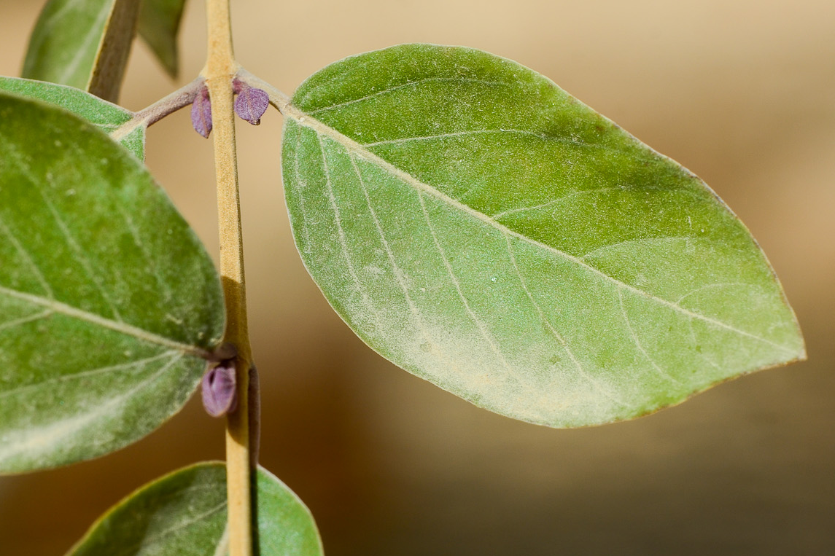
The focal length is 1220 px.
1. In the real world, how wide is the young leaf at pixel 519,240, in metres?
0.029
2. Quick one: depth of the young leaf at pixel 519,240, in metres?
0.112
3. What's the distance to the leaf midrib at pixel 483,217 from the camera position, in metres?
0.113
